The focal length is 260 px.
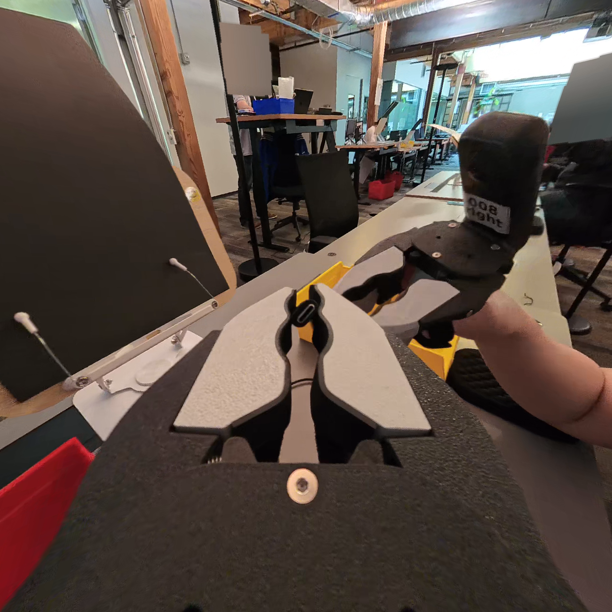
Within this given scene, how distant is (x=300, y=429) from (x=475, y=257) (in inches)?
12.79

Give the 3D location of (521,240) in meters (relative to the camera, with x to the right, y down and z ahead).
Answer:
(0.173, -0.052, 0.205)

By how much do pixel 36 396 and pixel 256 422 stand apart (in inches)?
14.11

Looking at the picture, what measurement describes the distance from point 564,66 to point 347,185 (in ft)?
20.329

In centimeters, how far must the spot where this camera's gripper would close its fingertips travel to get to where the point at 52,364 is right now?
32.6

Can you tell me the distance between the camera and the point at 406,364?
8.2cm

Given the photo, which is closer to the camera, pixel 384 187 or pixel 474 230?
pixel 474 230

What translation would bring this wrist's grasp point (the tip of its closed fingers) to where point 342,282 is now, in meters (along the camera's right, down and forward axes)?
(0.031, -0.011, 0.070)

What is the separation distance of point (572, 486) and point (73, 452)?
586 millimetres

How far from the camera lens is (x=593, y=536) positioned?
278mm

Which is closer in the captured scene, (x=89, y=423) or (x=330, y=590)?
(x=330, y=590)

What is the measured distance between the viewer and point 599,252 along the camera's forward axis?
8.259ft

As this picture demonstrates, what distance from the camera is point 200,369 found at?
0.079 m

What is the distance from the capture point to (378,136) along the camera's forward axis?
14.376 feet

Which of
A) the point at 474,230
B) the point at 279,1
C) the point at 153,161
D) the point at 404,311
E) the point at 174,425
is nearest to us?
the point at 174,425

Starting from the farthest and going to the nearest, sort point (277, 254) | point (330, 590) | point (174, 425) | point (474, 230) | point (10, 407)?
point (277, 254), point (10, 407), point (474, 230), point (174, 425), point (330, 590)

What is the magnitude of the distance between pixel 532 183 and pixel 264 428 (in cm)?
21.0

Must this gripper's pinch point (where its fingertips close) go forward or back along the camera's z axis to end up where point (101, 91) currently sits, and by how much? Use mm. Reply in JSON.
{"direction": "forward", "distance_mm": 213}

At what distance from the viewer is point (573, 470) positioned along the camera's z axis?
332 mm

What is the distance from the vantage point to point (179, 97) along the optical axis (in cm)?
239.0

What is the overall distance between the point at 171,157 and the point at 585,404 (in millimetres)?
5183

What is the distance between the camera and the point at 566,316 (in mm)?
1610

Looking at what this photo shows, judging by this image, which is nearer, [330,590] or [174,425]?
[330,590]

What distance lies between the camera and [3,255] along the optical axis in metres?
0.266

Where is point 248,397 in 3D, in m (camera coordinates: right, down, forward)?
(-0.016, 0.025, 0.070)

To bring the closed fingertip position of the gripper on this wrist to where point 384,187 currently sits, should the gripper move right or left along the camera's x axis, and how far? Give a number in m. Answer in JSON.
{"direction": "right", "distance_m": 1.374}

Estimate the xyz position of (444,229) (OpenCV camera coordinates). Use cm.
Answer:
(11.9, -6.6, 22.2)
